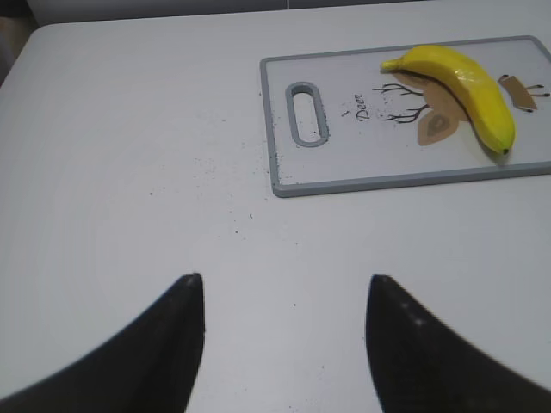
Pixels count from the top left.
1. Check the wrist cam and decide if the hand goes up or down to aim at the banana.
Should be up.
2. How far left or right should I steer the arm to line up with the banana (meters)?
Roughly 0.198m right for the banana.
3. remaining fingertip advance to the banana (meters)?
0.357m from the fingertips.
